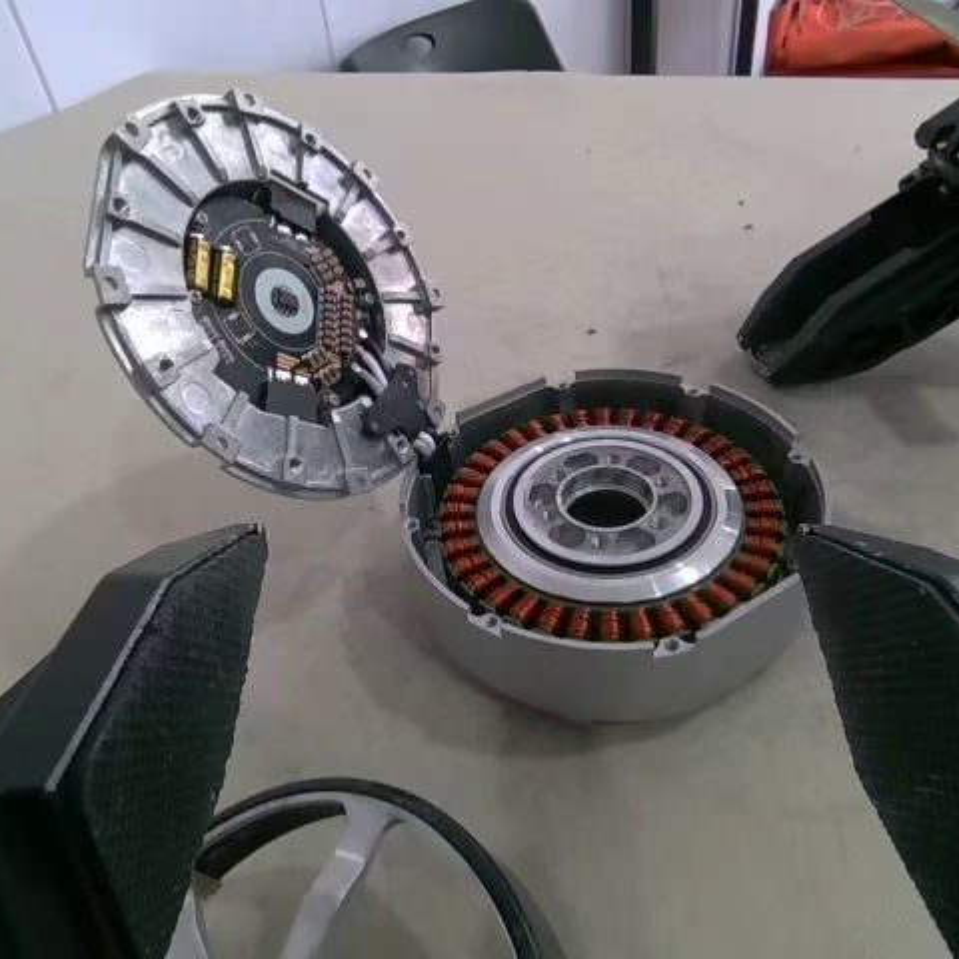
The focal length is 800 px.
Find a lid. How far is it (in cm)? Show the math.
Location: (266, 310)
Endpoints: (146, 108), (379, 483)
Span in pixels = √((379 - 146)² + (483 - 108)²) = 441 px
True span ≈ 9.0 cm
Distance = focal length · true span / span in pixels = 800 · 9.0 / 441 = 16.3 cm
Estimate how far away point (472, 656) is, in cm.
16.9
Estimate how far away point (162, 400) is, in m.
0.144
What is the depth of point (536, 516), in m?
0.181
